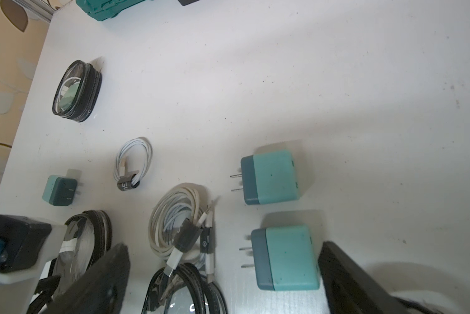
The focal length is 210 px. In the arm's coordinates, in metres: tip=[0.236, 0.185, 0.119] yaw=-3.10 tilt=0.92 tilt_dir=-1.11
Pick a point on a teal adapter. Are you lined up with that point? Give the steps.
Teal adapter: pixel (284, 258)
Spot straight below the gripper: (272, 240)
Offset right in the image: about 0.008 m
Offset up in the image: about -0.011 m
Image right, in the arm's axes = (cos(yaw), sin(yaw)) = (cos(-3.10), sin(-3.10)) = (-0.999, -0.042)
Image up, in the arm's axes = (-sin(yaw), cos(yaw)) = (0.042, -0.999)
Move = offset right * image right + offset up * image up = 0.008 * (-0.999, -0.042) + (-0.011) * (0.042, -0.999) = (-0.008, 0.011) m
New position = tip + move = (0.236, 0.185) + (-0.008, 0.011) = (0.228, 0.196) m
Length of the move = sqrt((-0.008)^2 + 0.011^2) = 0.014 m
Lined up (within 0.02 m)? 0.014 < 0.02, so yes
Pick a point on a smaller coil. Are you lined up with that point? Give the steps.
Smaller coil: pixel (133, 161)
Spot straight below the gripper: (272, 240)
Offset right in the image: about -0.206 m
Offset up in the image: about 0.088 m
Image right, in the arm's axes = (cos(yaw), sin(yaw)) = (cos(-3.10), sin(-3.10)) = (-0.999, -0.042)
Image up, in the arm's axes = (-sin(yaw), cos(yaw)) = (0.042, -0.999)
Move = offset right * image right + offset up * image up = -0.206 * (-0.999, -0.042) + 0.088 * (0.042, -0.999) = (0.209, -0.079) m
New position = tip + move = (0.236, 0.185) + (0.209, -0.079) = (0.445, 0.106) m
Length of the move = sqrt(0.209^2 + (-0.079)^2) = 0.223 m
Lined up (within 0.02 m)? 0.223 >= 0.02, so no
